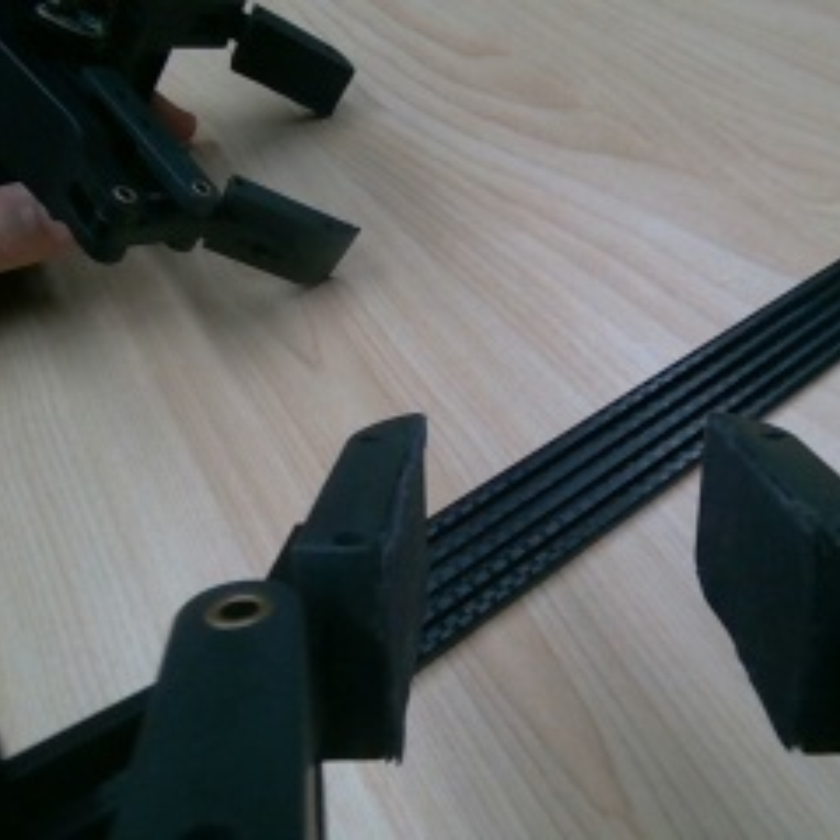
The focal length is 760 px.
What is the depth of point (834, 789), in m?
0.140
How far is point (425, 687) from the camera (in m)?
0.162
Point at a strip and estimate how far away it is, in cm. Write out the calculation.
Location: (547, 505)
Edges: (628, 396), (685, 475)
Apparent span = √((685 - 628)² + (475 - 396)²) = 97 px
Actual span ≈ 2.5 cm
Distance from the camera = focal length · actual span / apparent span = 760 · 2.5 / 97 = 19.6 cm
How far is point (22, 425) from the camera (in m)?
0.221
